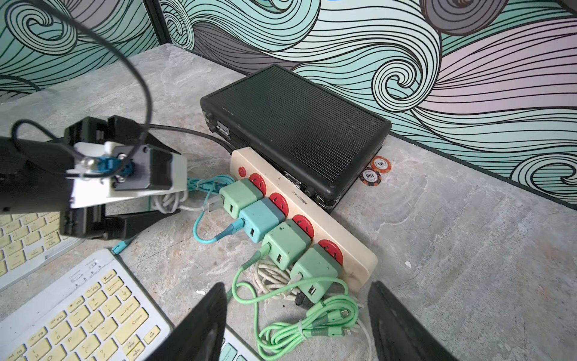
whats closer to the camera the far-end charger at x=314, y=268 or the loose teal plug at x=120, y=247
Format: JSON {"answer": "far-end charger"}
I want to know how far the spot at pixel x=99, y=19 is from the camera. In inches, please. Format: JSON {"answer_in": 20.9}
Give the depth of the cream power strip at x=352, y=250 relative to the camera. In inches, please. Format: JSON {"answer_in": 9.5}
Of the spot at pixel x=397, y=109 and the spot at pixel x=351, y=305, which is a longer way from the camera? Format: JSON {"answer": "spot at pixel x=397, y=109"}
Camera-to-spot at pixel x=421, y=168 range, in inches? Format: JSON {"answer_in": 16.1}
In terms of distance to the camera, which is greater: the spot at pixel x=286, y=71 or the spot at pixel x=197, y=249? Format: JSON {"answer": "spot at pixel x=286, y=71"}
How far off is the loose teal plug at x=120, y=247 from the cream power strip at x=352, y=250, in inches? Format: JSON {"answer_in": 11.5}
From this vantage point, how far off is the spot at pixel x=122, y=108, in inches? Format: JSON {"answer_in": 16.7}
